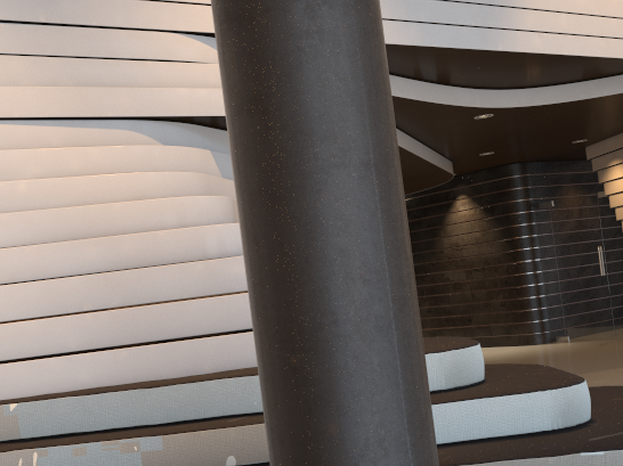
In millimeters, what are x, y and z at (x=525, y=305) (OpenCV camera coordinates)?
(3150, 1083, 14882)

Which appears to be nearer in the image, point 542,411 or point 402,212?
point 402,212

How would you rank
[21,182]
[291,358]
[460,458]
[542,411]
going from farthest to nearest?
[21,182], [542,411], [460,458], [291,358]

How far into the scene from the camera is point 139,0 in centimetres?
599

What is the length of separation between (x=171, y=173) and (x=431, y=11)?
2.87 meters

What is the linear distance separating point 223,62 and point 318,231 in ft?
1.48

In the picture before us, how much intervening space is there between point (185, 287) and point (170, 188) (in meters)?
0.93

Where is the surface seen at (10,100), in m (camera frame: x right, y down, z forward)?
(-1.60, -0.70, 5.37)

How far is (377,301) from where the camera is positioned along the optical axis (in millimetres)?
2102

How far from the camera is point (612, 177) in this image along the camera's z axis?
1354cm

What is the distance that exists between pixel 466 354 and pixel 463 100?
531 cm

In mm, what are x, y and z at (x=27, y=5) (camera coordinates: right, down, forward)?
(-1554, -1247, 5551)

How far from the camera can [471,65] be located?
8375 mm

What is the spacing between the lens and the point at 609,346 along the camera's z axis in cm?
1309

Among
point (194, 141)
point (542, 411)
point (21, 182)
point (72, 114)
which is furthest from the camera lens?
point (194, 141)

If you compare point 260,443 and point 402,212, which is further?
point 260,443

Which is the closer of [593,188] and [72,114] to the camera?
[72,114]

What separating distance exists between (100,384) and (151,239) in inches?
31.7

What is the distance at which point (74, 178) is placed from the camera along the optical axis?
5.25 metres

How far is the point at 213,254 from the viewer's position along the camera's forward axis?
5.01m

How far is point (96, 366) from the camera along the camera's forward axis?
4501mm

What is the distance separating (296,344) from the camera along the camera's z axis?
2100 mm

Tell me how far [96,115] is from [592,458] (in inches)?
134
